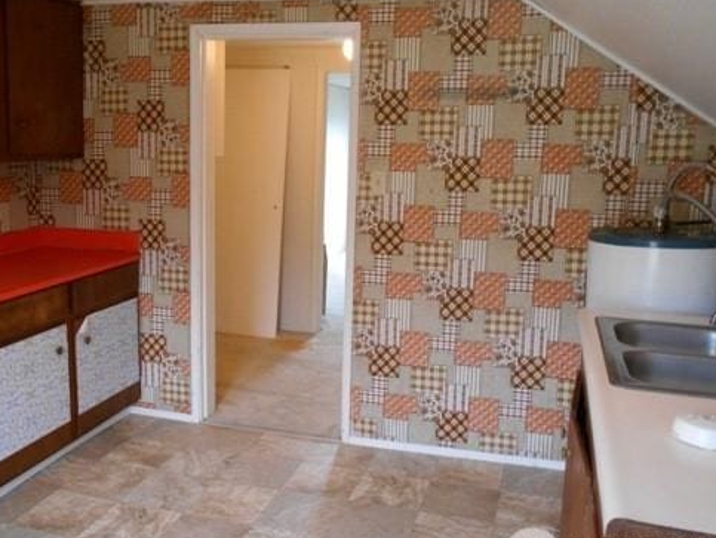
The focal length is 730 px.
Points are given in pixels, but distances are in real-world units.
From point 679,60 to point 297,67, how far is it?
304cm

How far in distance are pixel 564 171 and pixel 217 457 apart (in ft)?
6.21

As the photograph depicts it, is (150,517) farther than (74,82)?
No

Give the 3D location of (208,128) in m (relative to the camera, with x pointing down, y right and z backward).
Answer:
(-0.65, -0.69, -3.33)

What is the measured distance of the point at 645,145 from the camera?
2.92 meters

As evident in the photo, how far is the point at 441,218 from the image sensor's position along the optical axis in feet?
10.2

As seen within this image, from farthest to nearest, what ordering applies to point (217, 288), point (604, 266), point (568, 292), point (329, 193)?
point (329, 193) → point (217, 288) → point (568, 292) → point (604, 266)

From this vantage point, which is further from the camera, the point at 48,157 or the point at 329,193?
the point at 329,193

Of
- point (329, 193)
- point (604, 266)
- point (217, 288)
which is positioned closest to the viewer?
point (604, 266)

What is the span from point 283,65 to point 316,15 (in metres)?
1.78

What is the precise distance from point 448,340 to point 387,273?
39 cm

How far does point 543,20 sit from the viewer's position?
2914mm

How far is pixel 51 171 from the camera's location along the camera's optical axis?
11.4 feet

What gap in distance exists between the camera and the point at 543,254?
3.06m

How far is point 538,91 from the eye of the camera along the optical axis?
296 centimetres

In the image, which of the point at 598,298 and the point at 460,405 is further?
the point at 460,405

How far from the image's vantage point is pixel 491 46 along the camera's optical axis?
2.97 metres

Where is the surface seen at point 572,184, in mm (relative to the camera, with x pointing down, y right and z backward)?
(-340, 862, -2991)

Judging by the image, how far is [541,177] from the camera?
3009 mm

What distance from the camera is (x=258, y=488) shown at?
114 inches

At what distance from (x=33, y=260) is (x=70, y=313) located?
45 cm

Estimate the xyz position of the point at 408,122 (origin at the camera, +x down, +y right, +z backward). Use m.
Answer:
(-0.61, 0.21, -3.08)

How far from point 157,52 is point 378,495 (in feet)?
7.12
